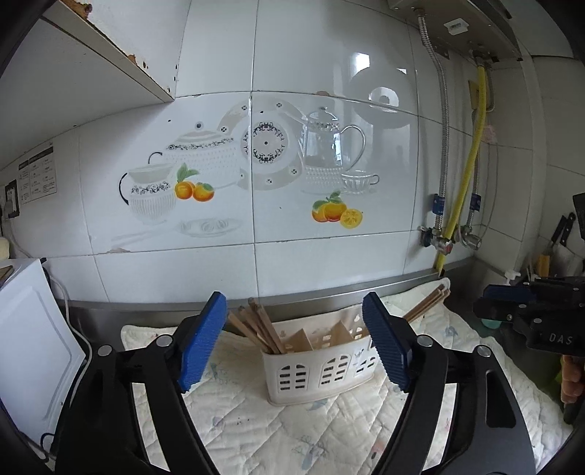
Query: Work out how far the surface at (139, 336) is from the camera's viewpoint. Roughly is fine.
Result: 33 centimetres
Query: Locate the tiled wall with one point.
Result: (256, 183)
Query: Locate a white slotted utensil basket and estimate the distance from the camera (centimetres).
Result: (314, 369), 27 centimetres
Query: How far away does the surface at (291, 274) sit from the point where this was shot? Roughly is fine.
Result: 42 centimetres
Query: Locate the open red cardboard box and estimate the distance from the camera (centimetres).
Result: I don't see an open red cardboard box.
